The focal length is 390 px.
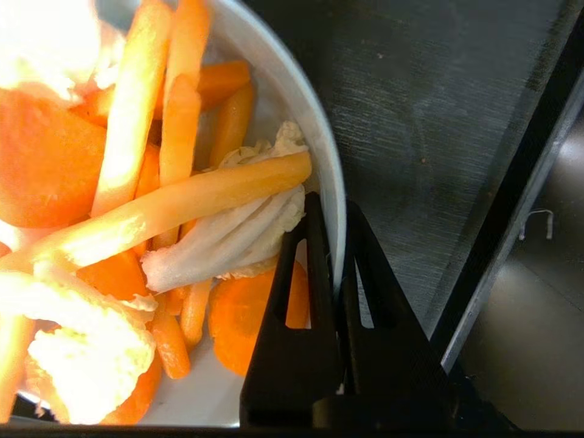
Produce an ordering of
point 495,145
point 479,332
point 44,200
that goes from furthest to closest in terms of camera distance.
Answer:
point 479,332, point 495,145, point 44,200

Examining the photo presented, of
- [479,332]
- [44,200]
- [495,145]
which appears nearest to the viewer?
[44,200]

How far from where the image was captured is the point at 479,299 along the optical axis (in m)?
0.145

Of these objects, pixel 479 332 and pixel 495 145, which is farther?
pixel 479 332

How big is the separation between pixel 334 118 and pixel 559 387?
0.507ft

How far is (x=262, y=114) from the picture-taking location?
0.123 m

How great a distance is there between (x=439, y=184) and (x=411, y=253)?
0.027 m

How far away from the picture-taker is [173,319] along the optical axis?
0.401 feet

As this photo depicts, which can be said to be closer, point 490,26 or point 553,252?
point 490,26

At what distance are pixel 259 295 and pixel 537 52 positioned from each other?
114 millimetres

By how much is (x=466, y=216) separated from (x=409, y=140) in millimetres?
35

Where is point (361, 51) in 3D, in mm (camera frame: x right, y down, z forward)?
(21, -52, 121)

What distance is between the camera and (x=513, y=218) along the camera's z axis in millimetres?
131

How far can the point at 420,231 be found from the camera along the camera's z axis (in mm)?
139

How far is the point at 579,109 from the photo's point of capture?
131mm

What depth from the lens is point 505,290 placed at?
0.503 ft

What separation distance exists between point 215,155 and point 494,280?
0.110m

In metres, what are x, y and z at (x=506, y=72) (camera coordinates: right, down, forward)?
(0.067, -0.046, 0.121)

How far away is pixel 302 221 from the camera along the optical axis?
119mm

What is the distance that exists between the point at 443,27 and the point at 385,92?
0.025 metres

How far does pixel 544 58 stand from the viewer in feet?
0.394

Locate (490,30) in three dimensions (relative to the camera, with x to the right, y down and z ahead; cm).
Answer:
(6.0, -5.7, 11.8)

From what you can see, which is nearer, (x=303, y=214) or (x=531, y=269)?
(x=303, y=214)
